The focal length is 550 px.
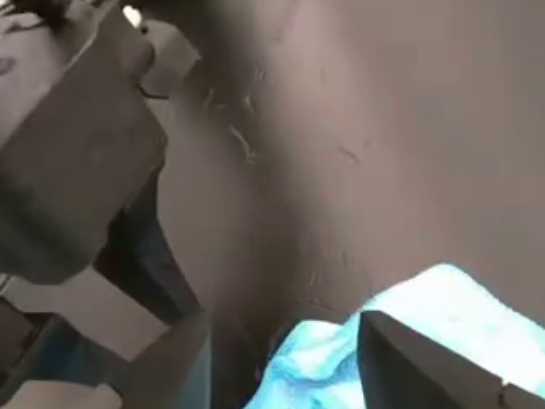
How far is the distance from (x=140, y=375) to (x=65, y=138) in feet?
0.195

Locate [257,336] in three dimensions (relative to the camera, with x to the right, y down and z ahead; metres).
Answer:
(-0.007, 0.058, 0.235)

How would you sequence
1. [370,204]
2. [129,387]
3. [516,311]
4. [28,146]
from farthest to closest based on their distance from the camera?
[370,204], [516,311], [28,146], [129,387]

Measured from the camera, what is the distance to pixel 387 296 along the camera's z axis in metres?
0.221

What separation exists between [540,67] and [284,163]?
0.124 m

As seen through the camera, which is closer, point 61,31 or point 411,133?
point 61,31

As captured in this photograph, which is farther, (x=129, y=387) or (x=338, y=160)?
(x=338, y=160)

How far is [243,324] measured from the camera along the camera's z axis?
240 mm

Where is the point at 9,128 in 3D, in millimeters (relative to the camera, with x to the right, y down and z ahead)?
(-51, -15, 104)

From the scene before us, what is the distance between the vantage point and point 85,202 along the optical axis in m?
0.115

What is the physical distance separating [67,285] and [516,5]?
10.70 inches

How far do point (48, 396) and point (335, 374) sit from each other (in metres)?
0.144

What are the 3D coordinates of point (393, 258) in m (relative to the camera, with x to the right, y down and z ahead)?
(0.050, 0.023, 0.234)

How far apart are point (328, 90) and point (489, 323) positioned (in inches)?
5.87

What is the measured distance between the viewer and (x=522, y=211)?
0.227m

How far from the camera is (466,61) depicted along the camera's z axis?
27.9 centimetres

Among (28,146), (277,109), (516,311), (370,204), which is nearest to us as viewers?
(28,146)

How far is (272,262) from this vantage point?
0.828 feet

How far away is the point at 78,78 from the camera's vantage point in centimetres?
11.4

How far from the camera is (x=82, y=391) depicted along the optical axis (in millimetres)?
247

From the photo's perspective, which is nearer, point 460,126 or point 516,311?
point 516,311

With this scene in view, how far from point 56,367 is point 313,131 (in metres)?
0.177

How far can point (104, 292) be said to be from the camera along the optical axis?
276mm
